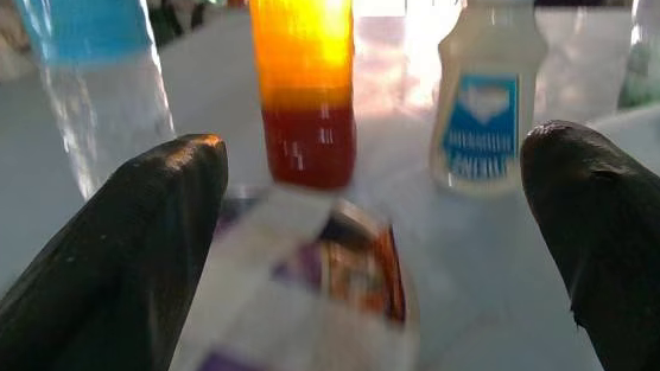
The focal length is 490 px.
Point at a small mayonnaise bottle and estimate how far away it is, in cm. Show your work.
Pixel: (493, 52)
Edge pixels: (443, 67), (536, 75)
Size in the image = sqrt((536 - 443)^2 + (75 - 67)^2) = 93 px
True size: about 5.0 cm
Depth = focal length * true size / size in the image = 490 * 5.0 / 93 = 26.3 cm
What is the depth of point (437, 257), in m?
0.251
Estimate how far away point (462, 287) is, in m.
0.231
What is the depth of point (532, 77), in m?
0.269
